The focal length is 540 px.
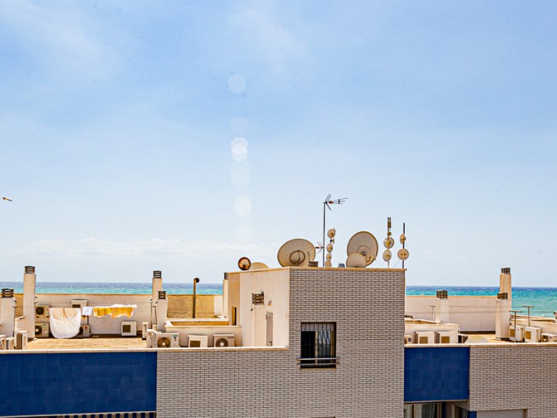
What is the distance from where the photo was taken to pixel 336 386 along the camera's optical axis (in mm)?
15412

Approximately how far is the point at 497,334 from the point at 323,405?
10.5 metres

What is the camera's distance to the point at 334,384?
15.4m

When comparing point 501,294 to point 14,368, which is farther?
point 501,294

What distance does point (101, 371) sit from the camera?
13817mm

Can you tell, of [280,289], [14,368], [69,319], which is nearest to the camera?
[14,368]

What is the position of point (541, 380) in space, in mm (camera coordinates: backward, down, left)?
(-16813, 5502, -8187)

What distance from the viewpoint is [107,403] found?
1368cm

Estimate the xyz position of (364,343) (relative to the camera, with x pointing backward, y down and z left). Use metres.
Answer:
(-15.84, 4.11, -2.55)

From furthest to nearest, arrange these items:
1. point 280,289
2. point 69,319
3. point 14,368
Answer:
point 69,319, point 280,289, point 14,368

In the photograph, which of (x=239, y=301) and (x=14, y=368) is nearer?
(x=14, y=368)

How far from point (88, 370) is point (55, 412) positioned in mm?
1349

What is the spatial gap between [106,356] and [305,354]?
18.7 feet

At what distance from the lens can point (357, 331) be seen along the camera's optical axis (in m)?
15.9

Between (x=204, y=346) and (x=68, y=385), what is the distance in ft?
15.3

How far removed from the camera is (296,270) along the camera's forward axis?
622 inches

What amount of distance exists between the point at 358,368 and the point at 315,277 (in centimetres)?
298

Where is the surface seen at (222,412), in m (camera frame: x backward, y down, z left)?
(-14.39, 5.79, 1.61)

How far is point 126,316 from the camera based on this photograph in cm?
2147

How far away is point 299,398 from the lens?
1506 centimetres

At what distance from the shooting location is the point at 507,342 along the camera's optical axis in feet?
61.6

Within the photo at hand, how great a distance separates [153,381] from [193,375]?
109cm
